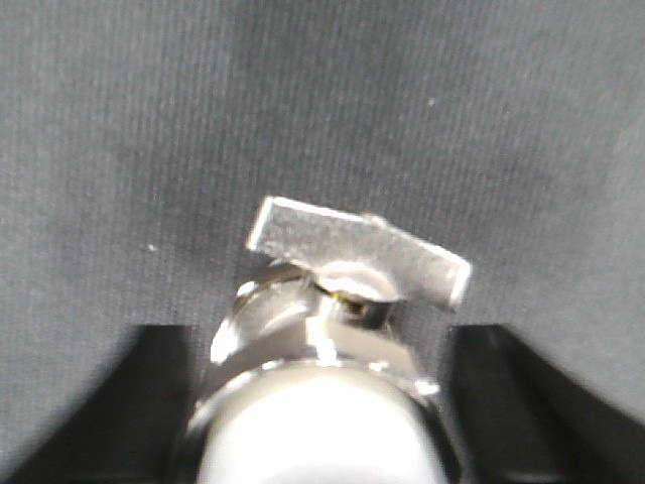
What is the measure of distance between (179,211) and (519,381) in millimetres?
109

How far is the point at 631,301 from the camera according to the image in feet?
0.537

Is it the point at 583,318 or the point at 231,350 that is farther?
the point at 583,318

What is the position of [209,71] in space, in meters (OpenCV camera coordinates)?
(-0.033, -0.046, 0.149)

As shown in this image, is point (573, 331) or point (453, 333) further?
point (573, 331)

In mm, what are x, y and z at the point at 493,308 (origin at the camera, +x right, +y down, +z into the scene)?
(56, 27, 164)

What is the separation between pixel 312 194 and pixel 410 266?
0.209ft

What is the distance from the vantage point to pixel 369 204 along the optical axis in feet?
0.513

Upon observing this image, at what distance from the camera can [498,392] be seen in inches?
3.62

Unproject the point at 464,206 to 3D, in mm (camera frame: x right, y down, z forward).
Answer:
(45, -6, 157)

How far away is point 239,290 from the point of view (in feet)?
0.499

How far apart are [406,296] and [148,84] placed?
0.102 m

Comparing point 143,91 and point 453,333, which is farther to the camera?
point 143,91

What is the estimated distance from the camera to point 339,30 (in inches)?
5.81

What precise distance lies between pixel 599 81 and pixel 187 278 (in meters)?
0.140

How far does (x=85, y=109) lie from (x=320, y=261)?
9.9cm

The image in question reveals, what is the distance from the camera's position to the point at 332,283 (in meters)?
0.097

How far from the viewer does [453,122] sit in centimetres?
15.2

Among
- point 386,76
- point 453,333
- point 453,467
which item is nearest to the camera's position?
point 453,467

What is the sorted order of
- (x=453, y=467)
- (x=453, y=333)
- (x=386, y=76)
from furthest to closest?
(x=386, y=76) → (x=453, y=333) → (x=453, y=467)

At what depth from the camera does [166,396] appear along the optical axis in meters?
0.091

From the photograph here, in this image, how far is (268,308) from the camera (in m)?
0.114

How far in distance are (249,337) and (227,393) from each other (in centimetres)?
2.4
